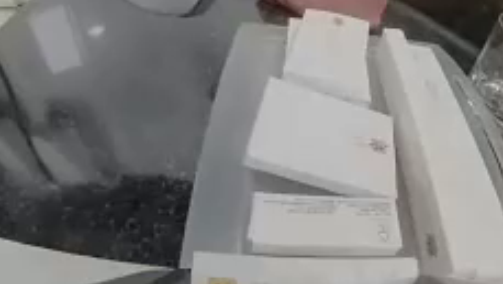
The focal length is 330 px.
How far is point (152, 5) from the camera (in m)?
0.10
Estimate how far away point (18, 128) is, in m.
0.22
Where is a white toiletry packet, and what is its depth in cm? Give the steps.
Location: (286, 225)
Opposite edges: (249, 222), (398, 228)
Apparent size = sqrt((398 - 249)**2 + (228 - 222)**2) = 149 px
Real size ~ 7.4 cm
Depth = focal length * real size / apparent size = 330 * 7.4 / 149 = 16.4 cm
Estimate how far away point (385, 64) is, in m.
0.24
